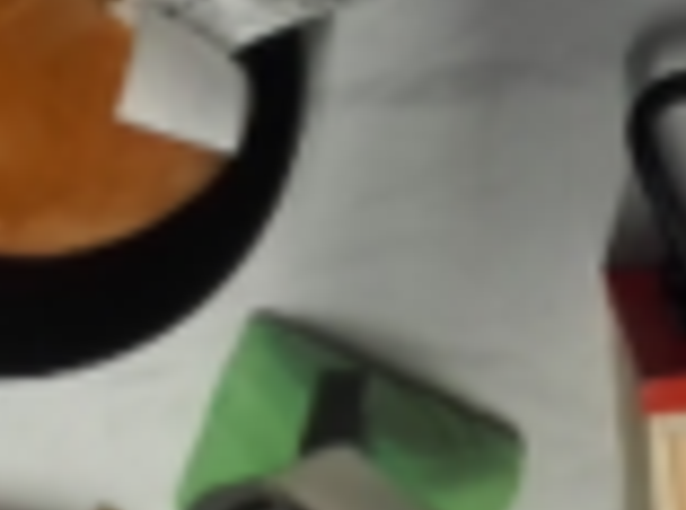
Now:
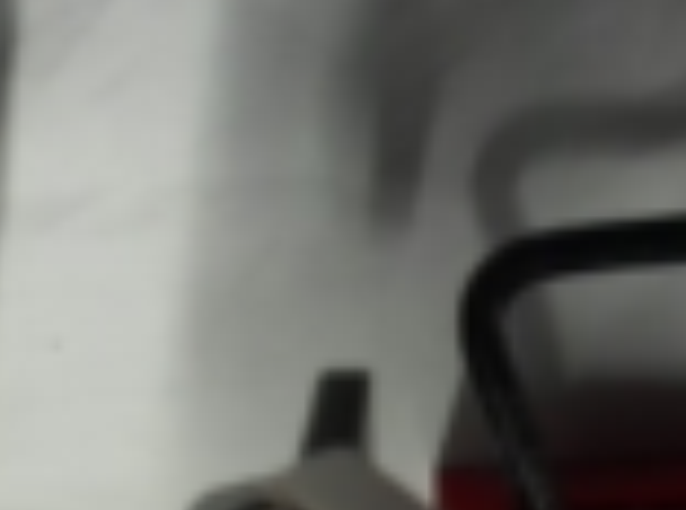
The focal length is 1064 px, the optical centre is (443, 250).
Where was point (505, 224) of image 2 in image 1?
[650, 77]
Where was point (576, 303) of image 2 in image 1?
out of view
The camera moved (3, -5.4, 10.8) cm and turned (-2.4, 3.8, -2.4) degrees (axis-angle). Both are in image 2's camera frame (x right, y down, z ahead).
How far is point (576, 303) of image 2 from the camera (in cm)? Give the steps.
Same point in image 1: out of view, so can't triangulate
Estimated depth ~ 20.9 cm
